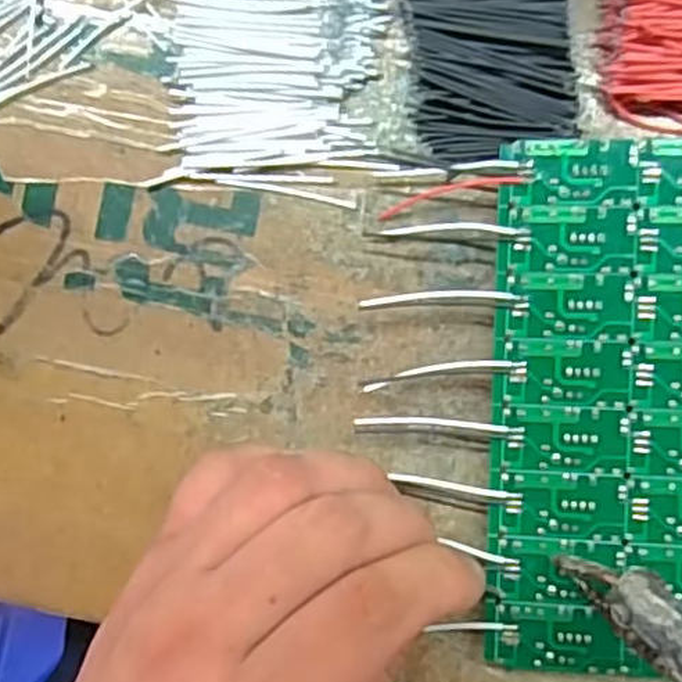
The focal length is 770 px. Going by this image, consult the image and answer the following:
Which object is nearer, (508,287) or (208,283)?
(508,287)

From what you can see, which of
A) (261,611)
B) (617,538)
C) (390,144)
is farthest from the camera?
(390,144)

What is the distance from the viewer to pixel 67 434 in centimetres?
26.1

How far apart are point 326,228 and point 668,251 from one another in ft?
0.34

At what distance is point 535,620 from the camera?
0.22m

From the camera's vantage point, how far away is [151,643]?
0.19 m

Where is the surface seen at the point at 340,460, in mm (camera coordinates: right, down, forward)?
(0, 34, 215)

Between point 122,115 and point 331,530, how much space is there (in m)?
0.15

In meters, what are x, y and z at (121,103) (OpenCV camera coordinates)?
(-0.069, -0.076, 0.260)

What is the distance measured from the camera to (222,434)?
9.90 inches

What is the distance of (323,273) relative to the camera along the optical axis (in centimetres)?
24.8

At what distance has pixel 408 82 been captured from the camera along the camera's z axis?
24.6 centimetres

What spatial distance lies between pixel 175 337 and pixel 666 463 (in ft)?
0.51

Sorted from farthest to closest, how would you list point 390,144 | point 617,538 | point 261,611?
1. point 390,144
2. point 617,538
3. point 261,611

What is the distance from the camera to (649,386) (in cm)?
21.7

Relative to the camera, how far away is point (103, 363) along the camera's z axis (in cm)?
25.9

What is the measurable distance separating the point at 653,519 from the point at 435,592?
72 mm

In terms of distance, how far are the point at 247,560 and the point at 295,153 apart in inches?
4.95

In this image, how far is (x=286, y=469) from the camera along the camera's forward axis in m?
0.20

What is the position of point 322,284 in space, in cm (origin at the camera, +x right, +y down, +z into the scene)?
(-0.5, -1.7, 24.8)

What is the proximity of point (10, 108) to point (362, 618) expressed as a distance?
7.80 inches

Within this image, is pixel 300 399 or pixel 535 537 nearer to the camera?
pixel 535 537
